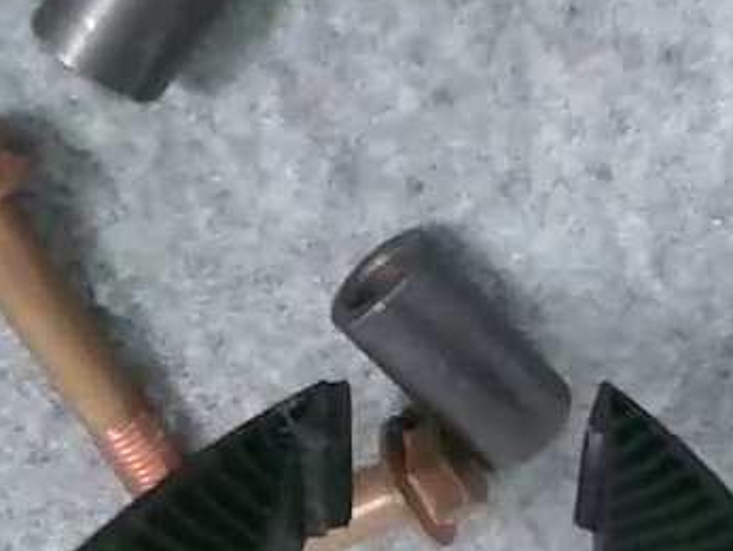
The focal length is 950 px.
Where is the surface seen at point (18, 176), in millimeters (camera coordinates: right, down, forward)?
(-44, -13, 125)

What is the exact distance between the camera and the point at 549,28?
0.128 meters

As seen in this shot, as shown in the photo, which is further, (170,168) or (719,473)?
(719,473)

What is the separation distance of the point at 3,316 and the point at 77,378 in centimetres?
1.3

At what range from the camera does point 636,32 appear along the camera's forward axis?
12.8 cm

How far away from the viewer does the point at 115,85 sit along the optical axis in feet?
0.380

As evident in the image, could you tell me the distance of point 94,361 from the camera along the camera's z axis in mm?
140

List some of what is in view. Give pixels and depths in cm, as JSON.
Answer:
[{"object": "sleeve", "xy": [445, 357], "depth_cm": 13.1}]

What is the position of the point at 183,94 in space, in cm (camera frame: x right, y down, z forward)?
(-2.5, -2.5, 13.2)

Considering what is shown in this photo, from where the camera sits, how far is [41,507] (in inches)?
6.35

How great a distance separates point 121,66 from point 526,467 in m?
0.090

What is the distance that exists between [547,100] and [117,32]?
5.8 centimetres

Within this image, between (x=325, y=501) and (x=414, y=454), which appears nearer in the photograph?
(x=325, y=501)

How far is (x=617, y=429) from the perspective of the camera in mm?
119

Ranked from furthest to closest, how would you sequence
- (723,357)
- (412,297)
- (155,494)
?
(723,357) → (412,297) → (155,494)

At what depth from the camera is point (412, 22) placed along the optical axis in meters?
0.128

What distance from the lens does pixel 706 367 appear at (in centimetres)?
15.0

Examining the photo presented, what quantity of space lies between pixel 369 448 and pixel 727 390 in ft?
0.192
